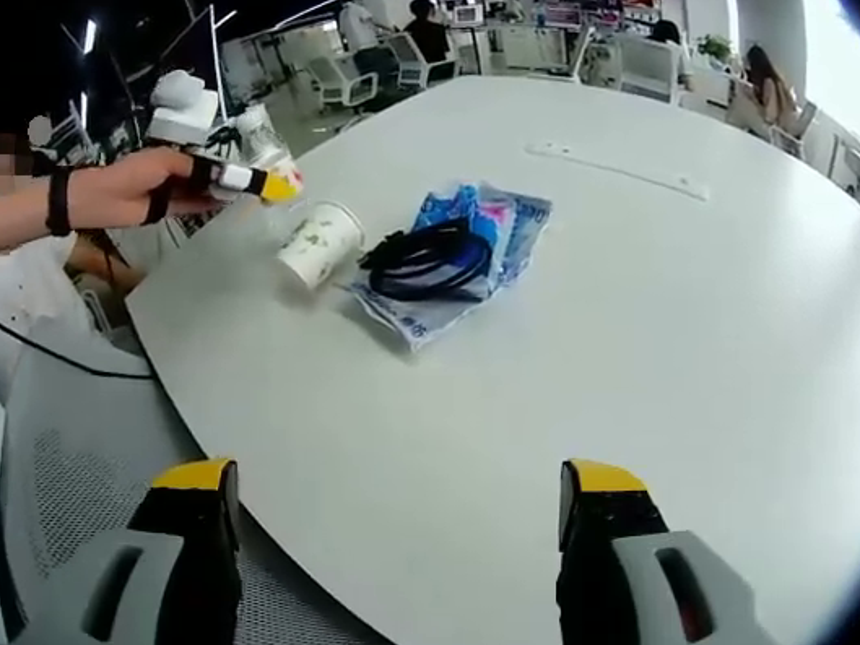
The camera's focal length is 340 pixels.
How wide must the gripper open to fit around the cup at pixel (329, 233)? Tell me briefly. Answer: 5.5 cm wide.
